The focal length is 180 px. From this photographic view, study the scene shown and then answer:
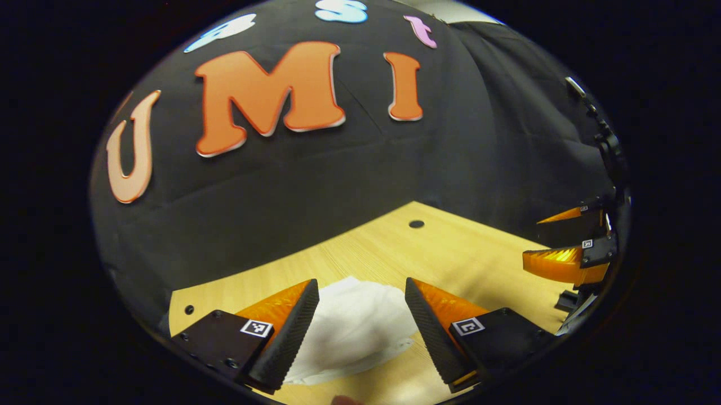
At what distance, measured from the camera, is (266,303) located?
89 millimetres

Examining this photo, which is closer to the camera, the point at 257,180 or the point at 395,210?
the point at 257,180

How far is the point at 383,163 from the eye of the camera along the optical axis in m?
0.542

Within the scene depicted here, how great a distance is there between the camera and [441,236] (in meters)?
0.499

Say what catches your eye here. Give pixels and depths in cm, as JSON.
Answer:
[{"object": "wooden table", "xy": [450, 253], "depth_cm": 42.4}]

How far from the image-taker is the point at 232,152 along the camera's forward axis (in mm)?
306

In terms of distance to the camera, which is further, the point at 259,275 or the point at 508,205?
the point at 508,205

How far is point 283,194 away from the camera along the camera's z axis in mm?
427

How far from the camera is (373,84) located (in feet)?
1.308

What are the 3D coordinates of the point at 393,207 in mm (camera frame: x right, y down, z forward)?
(124, 7, 670)

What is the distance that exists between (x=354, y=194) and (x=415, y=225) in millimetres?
235

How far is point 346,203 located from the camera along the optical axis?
21.68 inches

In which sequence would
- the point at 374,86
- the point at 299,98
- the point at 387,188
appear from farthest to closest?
the point at 387,188 → the point at 374,86 → the point at 299,98

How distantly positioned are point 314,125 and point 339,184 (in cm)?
20.4

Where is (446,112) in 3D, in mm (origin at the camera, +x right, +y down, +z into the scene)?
(314, -386, 523)

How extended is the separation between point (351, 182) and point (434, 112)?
0.429 meters

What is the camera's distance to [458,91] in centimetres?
46.4

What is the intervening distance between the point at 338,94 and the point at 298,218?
1.283 feet
